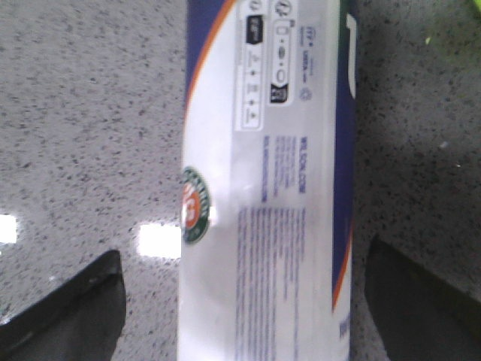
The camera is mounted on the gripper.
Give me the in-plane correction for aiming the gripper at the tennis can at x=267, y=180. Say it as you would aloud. zero inches to the right, one inch up
